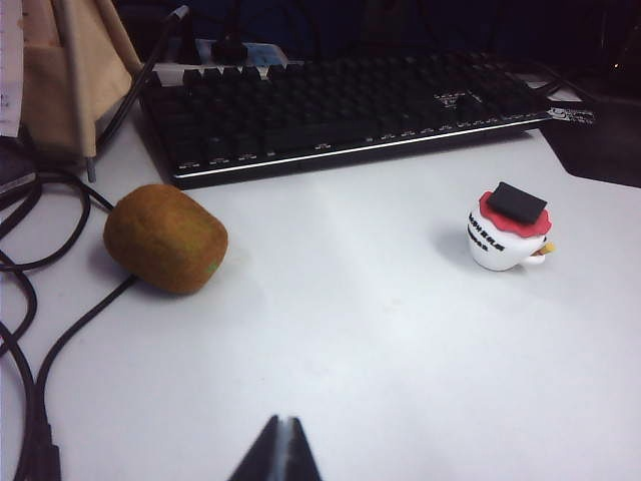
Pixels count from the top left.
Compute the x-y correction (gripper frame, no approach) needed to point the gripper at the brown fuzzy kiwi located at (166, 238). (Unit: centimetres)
left 8 centimetres, down 4 centimetres
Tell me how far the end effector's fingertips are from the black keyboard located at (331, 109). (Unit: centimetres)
36 centimetres
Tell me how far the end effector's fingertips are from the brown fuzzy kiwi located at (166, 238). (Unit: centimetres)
18 centimetres
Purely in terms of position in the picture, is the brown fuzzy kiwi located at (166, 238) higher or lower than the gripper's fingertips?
higher
